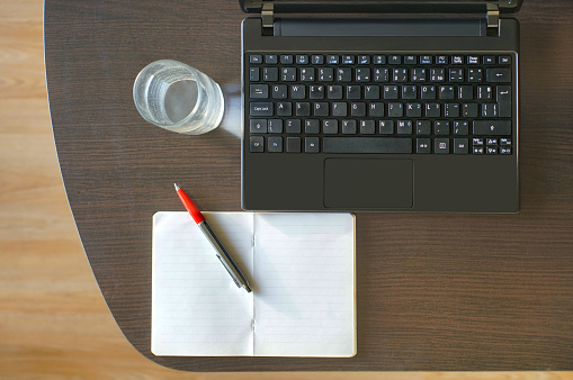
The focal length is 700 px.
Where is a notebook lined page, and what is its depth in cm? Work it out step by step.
Position in the image: (200, 287)
Opposite edges: (202, 355), (204, 213)
Size in pixels = sqrt((204 - 202)^2 + (355 - 213)^2) = 142 px
True size: about 14.8 cm
Depth = focal length * true size / size in pixels = 700 * 14.8 / 142 = 73.0 cm
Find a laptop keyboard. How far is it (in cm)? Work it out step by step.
Position in the image: (378, 102)
Opposite edges: (248, 102), (511, 105)
Size in pixels = sqrt((511 - 248)^2 + (105 - 102)^2) = 263 px
True size: about 26.3 cm
Depth = focal length * true size / size in pixels = 700 * 26.3 / 263 = 70.0 cm
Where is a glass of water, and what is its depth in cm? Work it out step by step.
Position in the image: (178, 98)
Opposite edges: (135, 79), (222, 116)
Size in pixels = sqrt((222 - 135)^2 + (116 - 79)^2) = 95 px
True size: about 9.6 cm
Depth = focal length * true size / size in pixels = 700 * 9.6 / 95 = 70.7 cm
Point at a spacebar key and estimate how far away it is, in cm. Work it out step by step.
Position in the image: (367, 145)
Opposite edges: (323, 143), (411, 145)
Size in pixels = sqrt((411 - 323)^2 + (145 - 143)^2) = 88 px
True size: about 8.8 cm
Depth = focal length * true size / size in pixels = 700 * 8.8 / 88 = 70.0 cm
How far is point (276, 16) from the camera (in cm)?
72.2
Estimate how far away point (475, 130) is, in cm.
69.2
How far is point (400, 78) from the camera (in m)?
0.697
